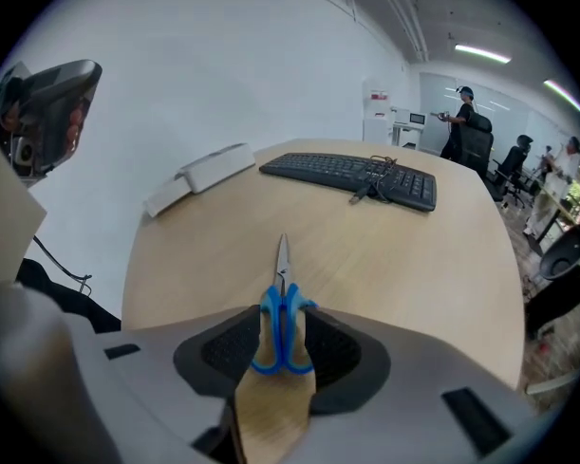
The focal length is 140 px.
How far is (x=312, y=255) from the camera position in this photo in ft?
0.525

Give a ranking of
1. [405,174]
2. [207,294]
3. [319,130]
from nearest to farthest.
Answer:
[207,294], [405,174], [319,130]

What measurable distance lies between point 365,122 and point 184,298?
2004 mm

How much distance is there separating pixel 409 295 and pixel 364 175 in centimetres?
22.7

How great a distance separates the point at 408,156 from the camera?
0.388 m

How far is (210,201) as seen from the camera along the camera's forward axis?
1.104 feet

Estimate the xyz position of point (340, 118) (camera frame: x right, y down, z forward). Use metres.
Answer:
(0.458, -1.027, 1.064)

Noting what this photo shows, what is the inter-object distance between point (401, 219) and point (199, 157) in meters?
0.777

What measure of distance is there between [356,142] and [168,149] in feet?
2.754

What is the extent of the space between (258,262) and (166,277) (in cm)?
15.4

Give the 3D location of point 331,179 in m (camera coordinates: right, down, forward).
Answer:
(0.082, -0.102, 0.267)

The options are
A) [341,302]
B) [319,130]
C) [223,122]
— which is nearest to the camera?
[341,302]

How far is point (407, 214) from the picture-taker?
0.590 feet

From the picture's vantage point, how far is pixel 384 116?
114.2 cm

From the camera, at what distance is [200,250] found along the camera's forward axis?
0.201 metres

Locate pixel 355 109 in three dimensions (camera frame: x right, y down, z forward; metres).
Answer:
(0.679, -1.259, 1.145)

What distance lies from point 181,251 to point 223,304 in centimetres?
14.7

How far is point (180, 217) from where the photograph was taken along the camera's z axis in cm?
30.9

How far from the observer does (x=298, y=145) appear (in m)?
0.661

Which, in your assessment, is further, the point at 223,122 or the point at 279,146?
the point at 279,146

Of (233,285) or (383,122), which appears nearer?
(233,285)

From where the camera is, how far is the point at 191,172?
357mm

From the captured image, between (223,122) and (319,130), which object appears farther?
(319,130)
